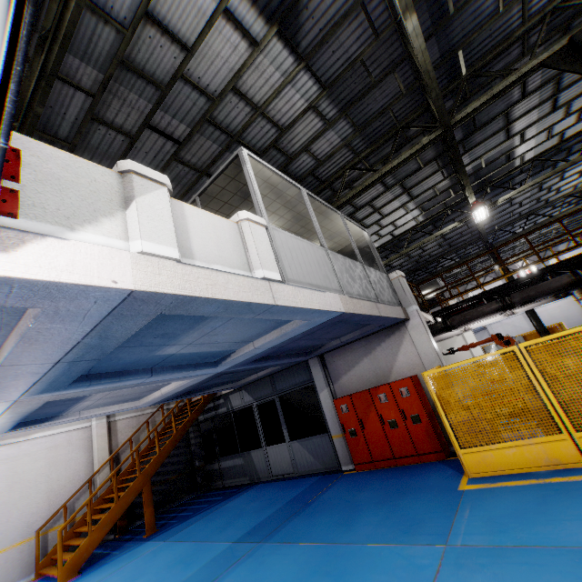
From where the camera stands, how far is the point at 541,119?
1058 centimetres

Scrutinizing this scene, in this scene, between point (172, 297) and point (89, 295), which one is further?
point (172, 297)

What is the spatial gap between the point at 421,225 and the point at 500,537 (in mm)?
14360

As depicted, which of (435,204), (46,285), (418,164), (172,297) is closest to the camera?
(46,285)

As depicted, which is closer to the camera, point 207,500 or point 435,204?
point 207,500

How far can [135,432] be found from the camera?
1235cm

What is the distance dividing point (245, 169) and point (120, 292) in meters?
3.72

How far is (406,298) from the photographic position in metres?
9.31

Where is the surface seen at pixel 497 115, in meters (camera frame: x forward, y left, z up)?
(9.77, -6.94, 5.91)

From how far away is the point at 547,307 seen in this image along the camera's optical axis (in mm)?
29203

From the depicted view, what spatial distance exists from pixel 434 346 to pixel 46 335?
9.03 meters

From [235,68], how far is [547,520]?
9493 millimetres

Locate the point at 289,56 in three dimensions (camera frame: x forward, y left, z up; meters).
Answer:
(6.27, 0.03, 5.05)

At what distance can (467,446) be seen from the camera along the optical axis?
20.6 feet

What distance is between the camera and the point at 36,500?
31.6ft

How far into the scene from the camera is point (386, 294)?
8.59 meters

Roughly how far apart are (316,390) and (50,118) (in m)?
10.5

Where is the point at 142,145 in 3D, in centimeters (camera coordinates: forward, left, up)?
(711, 363, 356)

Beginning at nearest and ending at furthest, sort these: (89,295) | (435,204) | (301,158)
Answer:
(89,295) → (301,158) → (435,204)

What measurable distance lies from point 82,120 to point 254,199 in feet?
14.5

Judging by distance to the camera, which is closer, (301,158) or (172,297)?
(172,297)

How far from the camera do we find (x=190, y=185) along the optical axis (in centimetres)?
862

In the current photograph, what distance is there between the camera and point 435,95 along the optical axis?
22.5ft
